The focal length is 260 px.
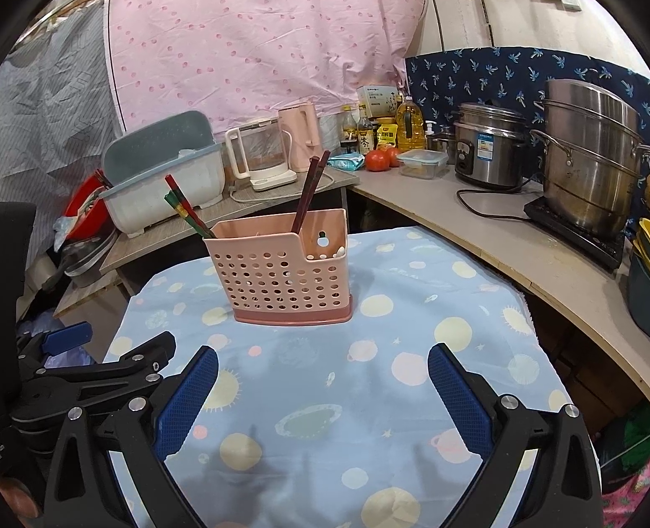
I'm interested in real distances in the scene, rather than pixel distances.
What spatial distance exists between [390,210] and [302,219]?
16.24 inches

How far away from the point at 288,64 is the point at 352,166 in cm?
51.2

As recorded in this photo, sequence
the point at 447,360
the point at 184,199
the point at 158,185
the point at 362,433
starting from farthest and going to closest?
the point at 158,185 > the point at 184,199 > the point at 362,433 > the point at 447,360

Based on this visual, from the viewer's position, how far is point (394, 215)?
670mm

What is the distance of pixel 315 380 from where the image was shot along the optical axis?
0.288 meters

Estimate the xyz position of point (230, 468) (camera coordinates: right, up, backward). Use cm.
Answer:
(-9.9, -21.1, -19.5)

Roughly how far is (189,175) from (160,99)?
0.411 meters

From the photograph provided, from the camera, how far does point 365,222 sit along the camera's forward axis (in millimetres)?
950

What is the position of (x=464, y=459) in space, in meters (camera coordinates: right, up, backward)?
(0.138, -0.190, -0.173)

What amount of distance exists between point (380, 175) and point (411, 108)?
0.319m

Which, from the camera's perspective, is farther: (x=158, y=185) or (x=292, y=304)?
(x=158, y=185)

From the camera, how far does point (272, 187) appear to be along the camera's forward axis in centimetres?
75.6

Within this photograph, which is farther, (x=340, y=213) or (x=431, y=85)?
(x=431, y=85)

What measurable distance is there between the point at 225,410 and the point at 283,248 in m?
0.208

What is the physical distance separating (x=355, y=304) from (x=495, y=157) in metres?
0.612

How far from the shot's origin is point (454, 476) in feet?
0.527

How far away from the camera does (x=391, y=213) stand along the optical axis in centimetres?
67.7

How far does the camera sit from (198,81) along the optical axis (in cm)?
69.0

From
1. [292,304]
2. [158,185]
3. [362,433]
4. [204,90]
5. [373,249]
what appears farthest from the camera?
[204,90]

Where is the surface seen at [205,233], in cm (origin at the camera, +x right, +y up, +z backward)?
(-15.7, 4.1, -31.7)

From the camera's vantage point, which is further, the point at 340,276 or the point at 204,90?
the point at 204,90

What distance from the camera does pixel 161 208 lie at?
0.642 m

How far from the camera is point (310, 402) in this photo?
0.261m
